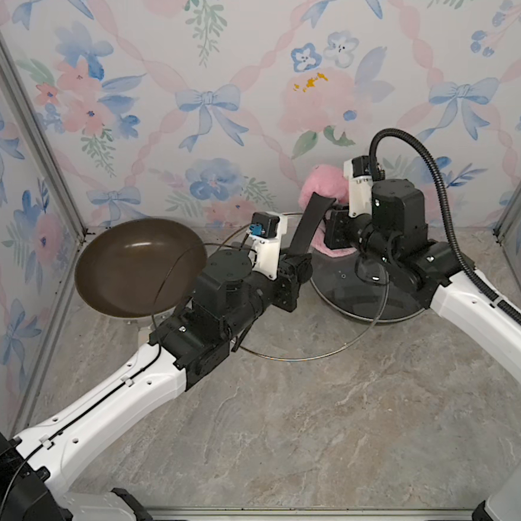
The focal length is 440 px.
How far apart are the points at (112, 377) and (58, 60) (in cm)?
73.5
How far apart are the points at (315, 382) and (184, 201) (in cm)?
59.7
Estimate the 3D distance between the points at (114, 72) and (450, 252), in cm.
77.1
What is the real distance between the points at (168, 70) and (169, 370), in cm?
69.3
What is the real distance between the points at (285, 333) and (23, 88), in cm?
78.1
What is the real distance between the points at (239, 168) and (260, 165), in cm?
5.3
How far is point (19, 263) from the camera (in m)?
0.99
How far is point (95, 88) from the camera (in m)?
0.95
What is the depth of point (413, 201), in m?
0.58
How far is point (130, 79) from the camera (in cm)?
94.2
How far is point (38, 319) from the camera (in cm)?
106.9
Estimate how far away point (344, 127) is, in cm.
103.8
